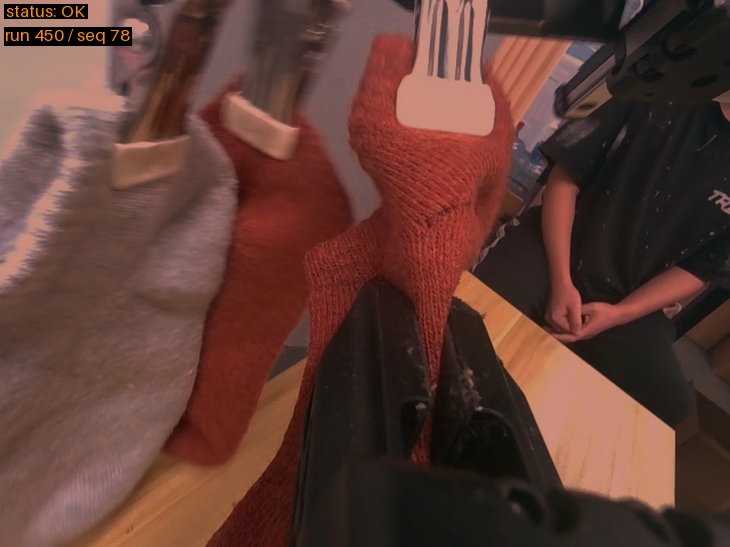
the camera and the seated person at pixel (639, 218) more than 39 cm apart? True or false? true
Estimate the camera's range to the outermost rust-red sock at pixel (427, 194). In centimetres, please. 7.7 cm
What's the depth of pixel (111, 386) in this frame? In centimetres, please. 14.9 cm
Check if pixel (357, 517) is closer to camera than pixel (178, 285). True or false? true
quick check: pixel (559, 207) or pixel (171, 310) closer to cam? pixel (171, 310)
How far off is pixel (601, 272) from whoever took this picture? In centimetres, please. 89.9 cm
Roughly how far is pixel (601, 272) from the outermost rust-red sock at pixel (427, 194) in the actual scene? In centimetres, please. 95.3 cm
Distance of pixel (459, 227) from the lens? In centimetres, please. 7.7 cm
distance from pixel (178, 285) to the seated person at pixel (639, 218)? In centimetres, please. 97.3 cm
